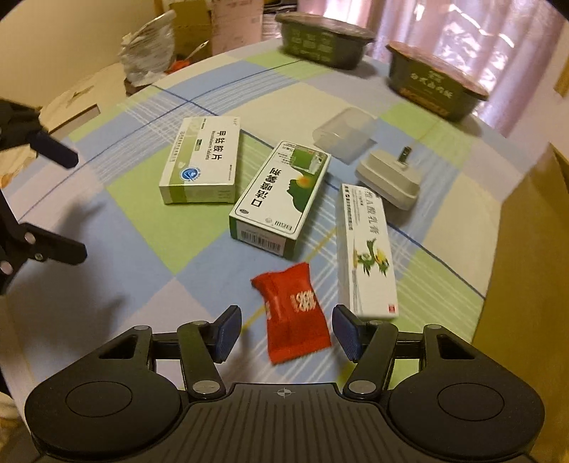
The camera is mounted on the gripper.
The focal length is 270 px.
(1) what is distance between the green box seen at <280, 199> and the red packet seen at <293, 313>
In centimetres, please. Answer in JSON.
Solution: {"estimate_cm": 9.2}
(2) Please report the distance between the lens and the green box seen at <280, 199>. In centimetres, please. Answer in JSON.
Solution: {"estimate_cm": 21.4}
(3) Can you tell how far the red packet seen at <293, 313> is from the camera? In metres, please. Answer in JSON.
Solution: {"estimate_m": 0.179}
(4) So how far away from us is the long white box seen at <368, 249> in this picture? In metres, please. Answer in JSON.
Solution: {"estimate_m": 0.202}
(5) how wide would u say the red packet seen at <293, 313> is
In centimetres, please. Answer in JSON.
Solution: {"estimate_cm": 3.9}
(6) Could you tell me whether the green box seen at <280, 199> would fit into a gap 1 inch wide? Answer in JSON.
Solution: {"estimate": false}
